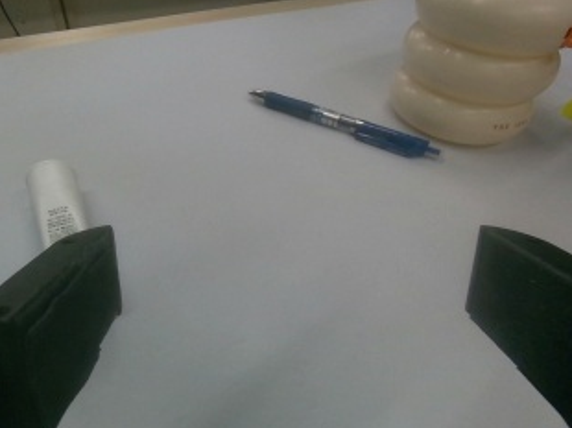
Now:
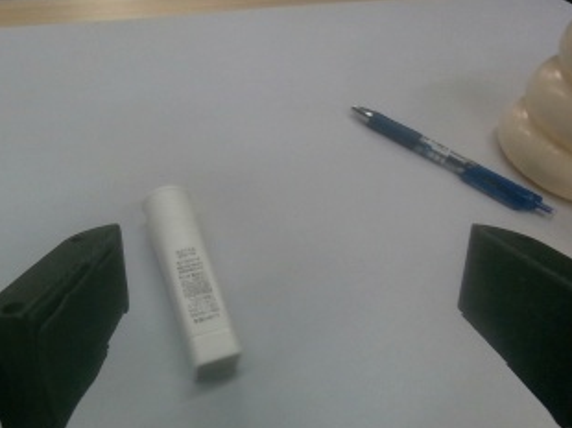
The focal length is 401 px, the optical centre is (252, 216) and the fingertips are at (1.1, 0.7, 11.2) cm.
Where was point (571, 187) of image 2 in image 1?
[456, 130]
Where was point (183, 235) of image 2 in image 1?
[58, 197]
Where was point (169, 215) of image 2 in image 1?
[46, 182]
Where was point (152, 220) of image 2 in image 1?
[32, 189]
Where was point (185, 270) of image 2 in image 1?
[55, 225]
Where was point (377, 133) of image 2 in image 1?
[275, 111]
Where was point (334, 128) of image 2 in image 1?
[234, 112]
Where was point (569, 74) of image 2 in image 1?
[429, 30]
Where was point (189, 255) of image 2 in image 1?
[60, 212]
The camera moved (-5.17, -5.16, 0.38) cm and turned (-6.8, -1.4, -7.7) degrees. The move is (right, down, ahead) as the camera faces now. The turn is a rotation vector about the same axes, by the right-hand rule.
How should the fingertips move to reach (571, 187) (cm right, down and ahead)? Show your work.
In image 1: (456, 130)
Lens distortion: small
Corrected for the turn = (456, 130) rotated by (6.8, 1.4, 7.7) degrees = (488, 108)
Shift in x = 488 - 571 = -83 px
Pixels from centre = 488 - 252 = 236 px
Depth = (focal length * move right - pixels from centre * move ahead) / shift = (401 * (-5.17) - 236 * 0.38) / (-83) = (-2073.17 - 89.68) / (-83) = -2162.85 / (-83) = 26.1 cm
Right of the camera ~ 21.0 cm
Down from the camera ~ -1.9 cm
From the fingertips = (right, down, depth) - fingertips = (21.0, -1.9, 26.1) - (1.1, 0.7, 11.2) = (19.9, -2.6, 14.9) cm
Between the fingers? no
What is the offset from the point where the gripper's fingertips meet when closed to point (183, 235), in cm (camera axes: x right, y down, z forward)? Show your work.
In image 1: (58, 197)
Lens distortion: small
Corrected for the turn = (58, 197) rotated by (6.8, 1.4, 7.7) degrees = (74, 124)
Shift in y = 124 - 235 = -111 px
Pixels from centre = 124 - 216 = -92 px
Depth = (focal length * move down - pixels from centre * move ahead) / shift = (401 * (-5.16) - (-92) * 0.38) / (-111) = (-2069.16 - (-34.96)) / (-111) = -2034.2 / (-111) = 18.3 cm
Right of the camera = (x - centre x) * depth / focal length = (183 - 252) * 18.3 / 401 = -3.1 cm
Down from the camera = (y - centre y) * depth / focal length = (235 - 216) * 18.3 / 401 = 0.9 cm
From the fingertips = (right, down, depth) - fingertips = (-3.1, 0.9, 18.3) - (1.1, 0.7, 11.2) = (-4.2, 0.2, 7.1) cm
Between the fingers? no
